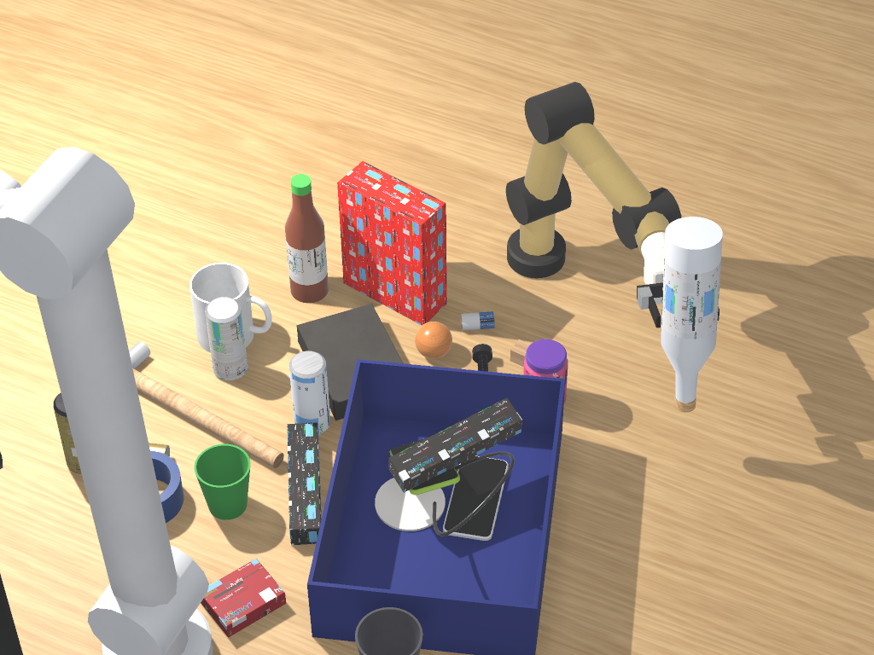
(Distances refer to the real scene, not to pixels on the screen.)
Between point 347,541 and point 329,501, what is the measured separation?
118mm

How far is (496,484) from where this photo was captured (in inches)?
109.70

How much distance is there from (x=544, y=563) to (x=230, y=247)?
2.698 feet

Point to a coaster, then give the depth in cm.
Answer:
(407, 507), 276.4 cm

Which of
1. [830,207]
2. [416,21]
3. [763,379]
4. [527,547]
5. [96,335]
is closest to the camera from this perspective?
[96,335]

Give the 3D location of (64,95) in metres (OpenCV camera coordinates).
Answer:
(-0.650, -0.404, 3.405)

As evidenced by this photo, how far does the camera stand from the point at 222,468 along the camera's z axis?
2767 millimetres

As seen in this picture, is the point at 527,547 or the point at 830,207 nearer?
the point at 527,547

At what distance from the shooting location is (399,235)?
9.545 feet

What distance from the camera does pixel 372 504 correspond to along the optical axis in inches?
109.18

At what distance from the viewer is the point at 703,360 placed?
269.2cm

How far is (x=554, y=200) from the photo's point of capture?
298.8 centimetres

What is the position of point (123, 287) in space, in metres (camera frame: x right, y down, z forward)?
(-0.495, -0.063, 3.080)

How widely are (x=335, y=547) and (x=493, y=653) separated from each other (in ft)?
0.923

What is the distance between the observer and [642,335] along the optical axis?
299.8 cm

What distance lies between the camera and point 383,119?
3353mm

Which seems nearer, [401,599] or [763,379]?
[401,599]

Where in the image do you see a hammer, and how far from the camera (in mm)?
(201, 413), 2865 mm

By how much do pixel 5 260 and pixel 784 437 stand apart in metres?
1.288
